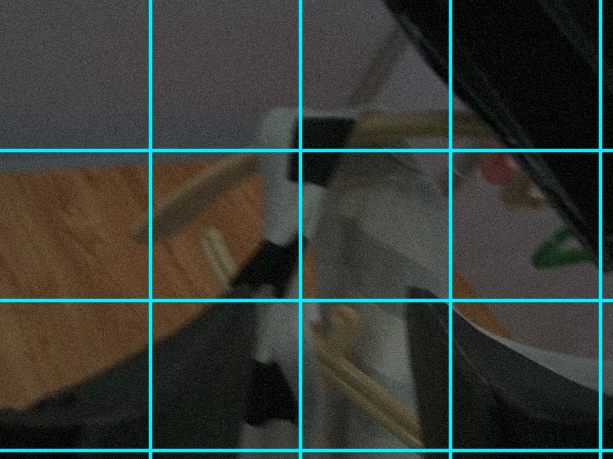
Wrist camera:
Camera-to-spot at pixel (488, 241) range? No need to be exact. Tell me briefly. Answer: Depth: 83 cm.
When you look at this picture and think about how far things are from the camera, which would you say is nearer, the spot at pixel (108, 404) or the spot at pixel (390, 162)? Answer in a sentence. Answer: That's the spot at pixel (108, 404).
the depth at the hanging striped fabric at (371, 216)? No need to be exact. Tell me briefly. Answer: 17 cm from the camera.
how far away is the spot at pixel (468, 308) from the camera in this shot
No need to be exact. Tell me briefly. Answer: Depth: 82 cm.
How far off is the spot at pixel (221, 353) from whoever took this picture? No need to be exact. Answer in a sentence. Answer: I'd estimate 11 cm.
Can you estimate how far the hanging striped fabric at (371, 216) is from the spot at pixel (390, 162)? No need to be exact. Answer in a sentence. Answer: They're about 2 cm apart.
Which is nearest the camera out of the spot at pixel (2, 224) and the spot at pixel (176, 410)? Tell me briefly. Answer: The spot at pixel (176, 410), by the look of it.
